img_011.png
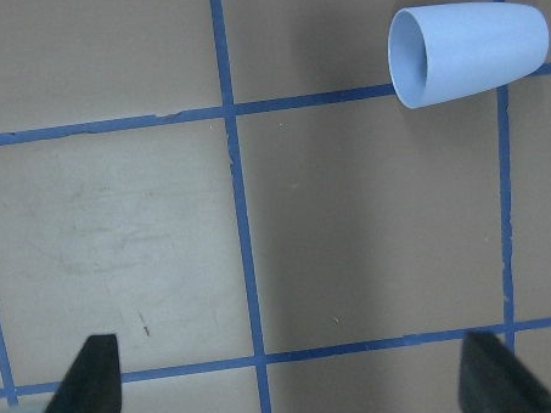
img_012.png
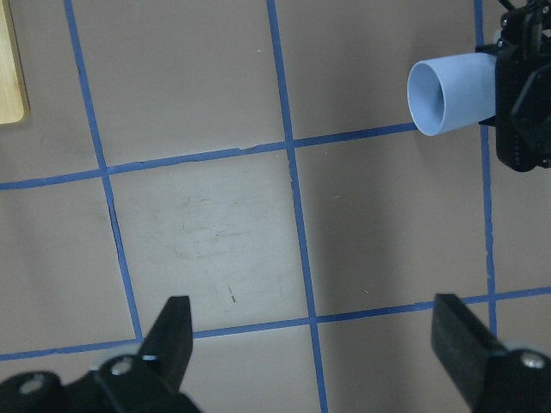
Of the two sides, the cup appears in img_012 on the right.
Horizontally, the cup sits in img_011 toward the right.
